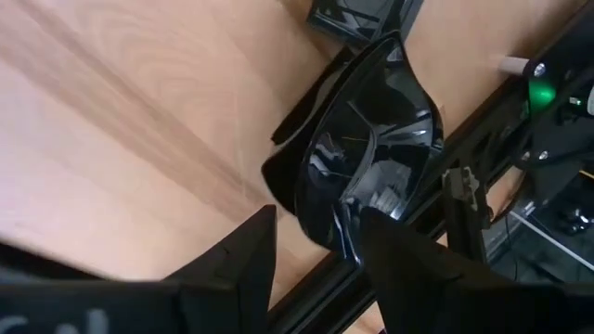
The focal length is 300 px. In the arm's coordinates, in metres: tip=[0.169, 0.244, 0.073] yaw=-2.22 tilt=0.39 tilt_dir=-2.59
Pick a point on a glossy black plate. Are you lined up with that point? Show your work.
Glossy black plate: at (372, 167)
Where the gripper would land: (297, 178)
Error right in the picture: about 0.043 m
Error up in the picture: about -0.005 m (measured parallel to the ground, though from here the point appears above the landing spot)
Picture right, in the arm's axes = (cos(yaw), sin(yaw)) = (cos(-2.22), sin(-2.22)) = (-0.605, -0.797)
Picture up, in the arm's axes = (-sin(yaw), cos(yaw)) = (0.797, -0.605)
Move = error right * picture right + error up * picture up = 0.043 * (-0.605, -0.797) + (-0.005) * (0.797, -0.605) = (-0.030, -0.031) m
Goal = tip + move = (0.169, 0.244) + (-0.030, -0.031) = (0.139, 0.213) m
Length of the move = sqrt((-0.030)^2 + (-0.031)^2) = 0.043 m
Lined up (within 0.02 m)? 0.043 >= 0.02, so no
